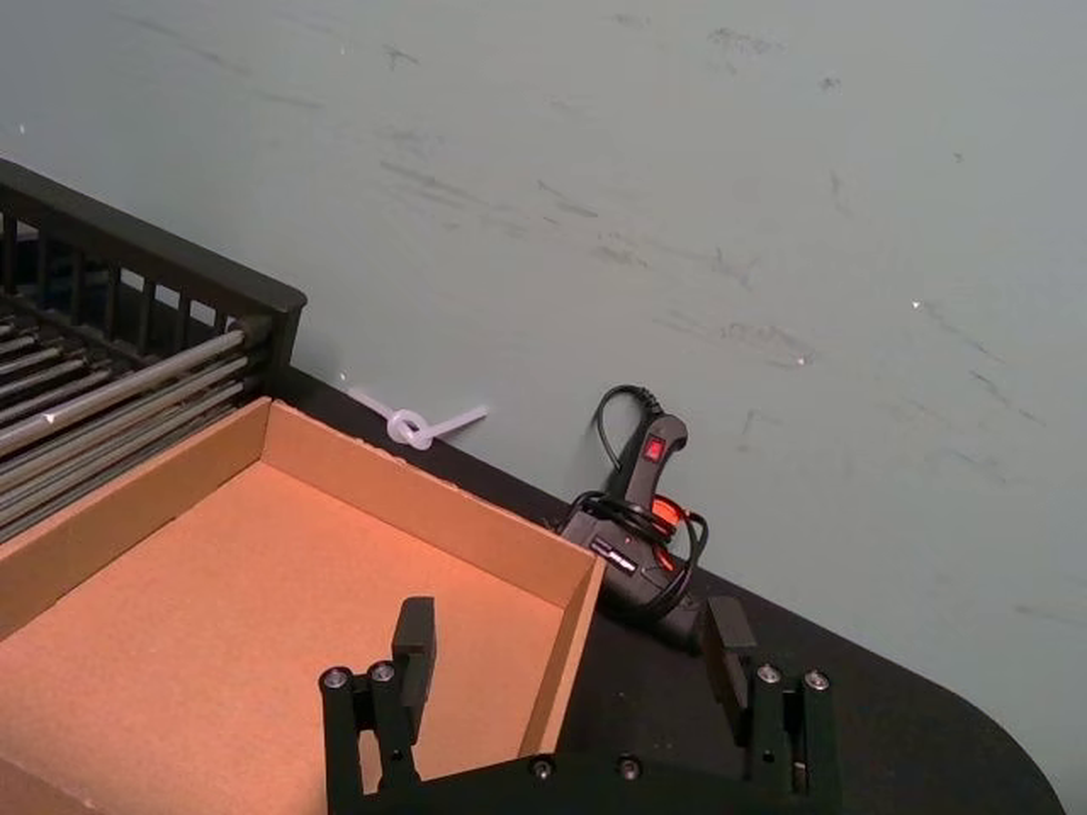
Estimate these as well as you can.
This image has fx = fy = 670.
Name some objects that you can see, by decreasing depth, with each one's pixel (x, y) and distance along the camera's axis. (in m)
black dish rack: [123, 338], 0.391 m
black hot glue gun: [629, 525], 0.358 m
cardboard box: [167, 635], 0.263 m

